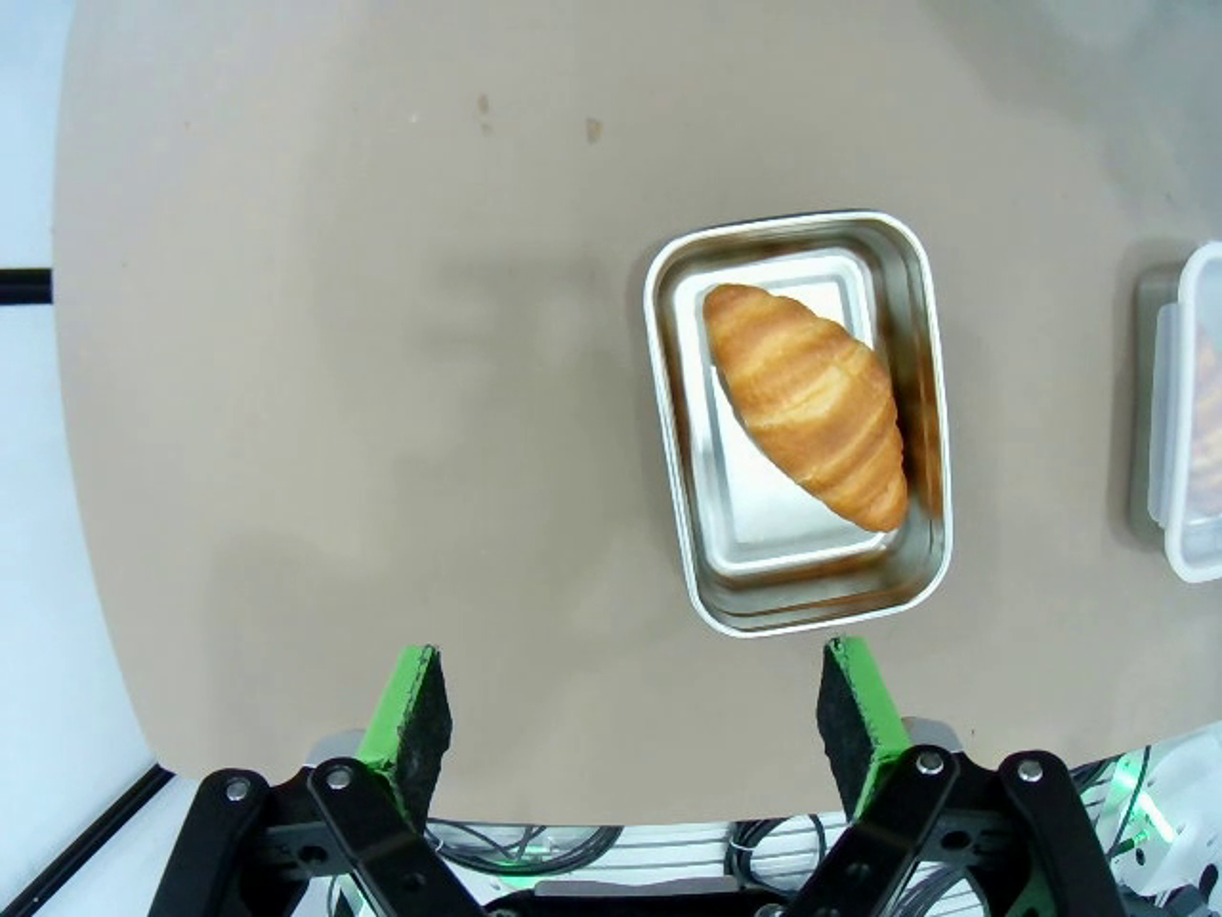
### Looking through the camera, how would the lid at (x=1186, y=444) have to move, left/right, up/down and forward/back, to end up at the golden croissant at (x=808, y=390)? I need it in centimeters. Count right and up and forward as positive.
(-21.9, +2.1, +1.7)

### Is the golden croissant too wide to be grasped by fingers that can open only to 5.3 centimetres? Write 1 for yes and 0 for no.
1

